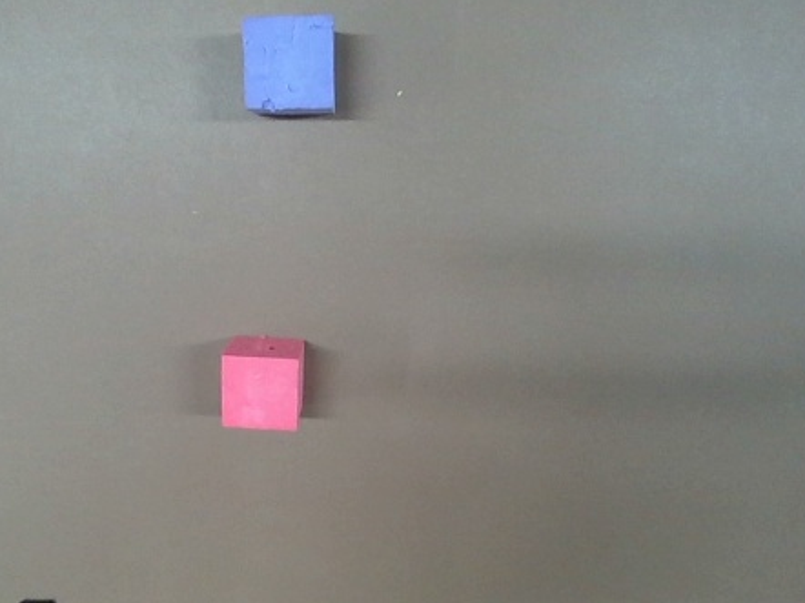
**Question:** With y pointing up, when moving the mouse from the purple block seen at (288, 48) to the pinkish-red block seen at (263, 367), is the vertical offset negative or positive?
A: positive B: negative
**Answer:** B: negative

**Question:** Is the claim 'the pinkish-red block seen at (263, 367) is not on the right side of the photo' correct?
A: yes B: no
**Answer:** A: yes

